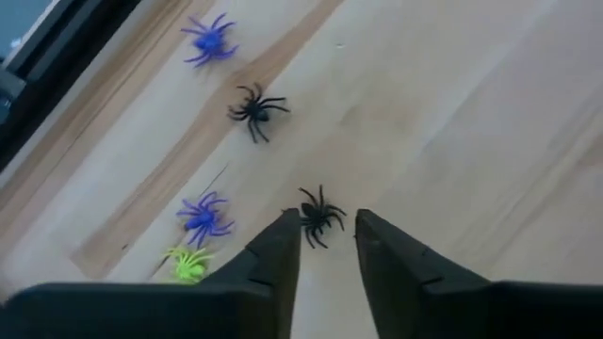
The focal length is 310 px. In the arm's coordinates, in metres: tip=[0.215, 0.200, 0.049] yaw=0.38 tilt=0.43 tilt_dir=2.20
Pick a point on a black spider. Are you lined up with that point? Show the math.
Black spider: at (320, 217)
Spot straight below the gripper: (334, 214)
Error right in the image ≈ -0.008 m
Error up in the image ≈ -0.002 m
Image right, in the arm's axes = (cos(yaw), sin(yaw)) = (cos(0.38), sin(0.38)) = (0.929, 0.371)
Image up, in the arm's axes = (-sin(yaw), cos(yaw)) = (-0.371, 0.929)
Move = error right · image right + error up · image up = -0.008 · (0.929, 0.371) + (-0.002) · (-0.371, 0.929) = (-0.007, -0.005) m
Target = tip + move = (0.215, 0.200) + (-0.007, -0.005) = (0.208, 0.195) m
Distance to move = √((-0.007)² + (-0.005)²) = 0.009 m
Lined up (within 0.02 m)? 0.009 < 0.02, so yes
